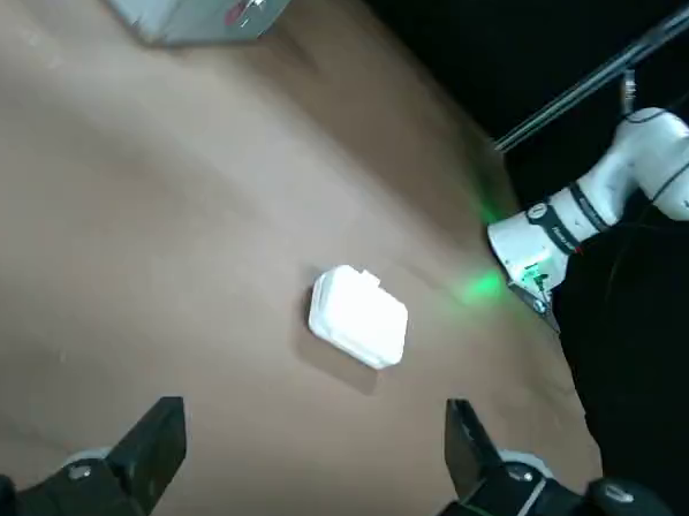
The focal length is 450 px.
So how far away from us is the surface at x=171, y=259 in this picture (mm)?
Approx. 376 millimeters.
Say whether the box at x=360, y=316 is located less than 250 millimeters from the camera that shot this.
No.
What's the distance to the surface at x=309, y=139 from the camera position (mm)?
Approx. 645 millimeters.
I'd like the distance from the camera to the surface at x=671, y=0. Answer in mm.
Approx. 1199 millimeters.
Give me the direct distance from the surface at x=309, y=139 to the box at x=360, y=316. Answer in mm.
Approx. 307 millimeters.
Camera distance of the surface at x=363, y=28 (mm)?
Approx. 1117 millimeters.
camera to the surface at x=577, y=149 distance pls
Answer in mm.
Approx. 1262 millimeters.
